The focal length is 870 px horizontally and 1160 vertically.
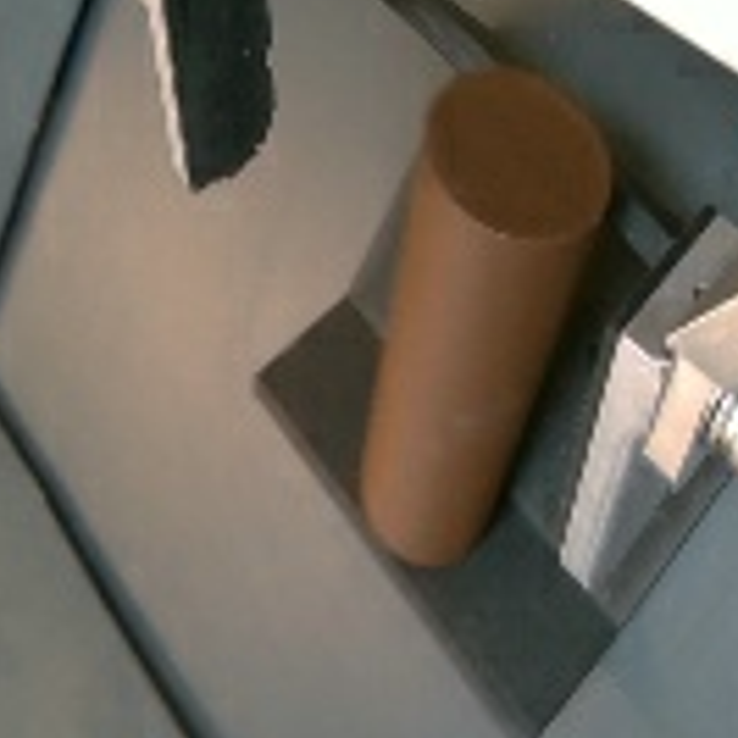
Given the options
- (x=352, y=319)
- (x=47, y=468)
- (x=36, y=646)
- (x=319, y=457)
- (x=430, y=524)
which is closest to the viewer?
(x=430, y=524)

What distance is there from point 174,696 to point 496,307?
0.740 feet

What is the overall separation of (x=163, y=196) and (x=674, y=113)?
0.191 metres

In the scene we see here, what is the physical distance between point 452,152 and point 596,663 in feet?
0.410

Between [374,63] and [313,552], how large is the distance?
128 mm

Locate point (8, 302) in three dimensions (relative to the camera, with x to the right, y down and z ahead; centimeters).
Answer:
(-16.4, -2.2, 39.3)

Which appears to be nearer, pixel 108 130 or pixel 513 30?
pixel 513 30

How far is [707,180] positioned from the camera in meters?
0.241

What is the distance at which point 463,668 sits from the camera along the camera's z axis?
0.242 meters

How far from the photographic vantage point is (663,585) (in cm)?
24.8

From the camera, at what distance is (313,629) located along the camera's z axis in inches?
12.28

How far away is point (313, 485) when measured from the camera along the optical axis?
1.018 feet

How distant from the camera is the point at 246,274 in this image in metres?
0.323

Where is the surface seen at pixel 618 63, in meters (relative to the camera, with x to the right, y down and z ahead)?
(0.071, -0.064, 0.253)

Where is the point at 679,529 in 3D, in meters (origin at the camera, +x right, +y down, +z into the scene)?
(0.086, 0.034, 0.239)

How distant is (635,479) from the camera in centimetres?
11.2

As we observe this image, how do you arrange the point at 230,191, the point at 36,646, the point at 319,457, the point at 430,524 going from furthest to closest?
the point at 36,646 > the point at 230,191 > the point at 319,457 > the point at 430,524

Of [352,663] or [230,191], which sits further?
[230,191]

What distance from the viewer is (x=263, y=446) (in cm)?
32.1

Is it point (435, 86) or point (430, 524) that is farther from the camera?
point (435, 86)

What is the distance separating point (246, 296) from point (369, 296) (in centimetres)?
5.7

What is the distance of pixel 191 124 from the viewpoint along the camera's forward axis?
0.161m

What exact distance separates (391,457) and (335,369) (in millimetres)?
57
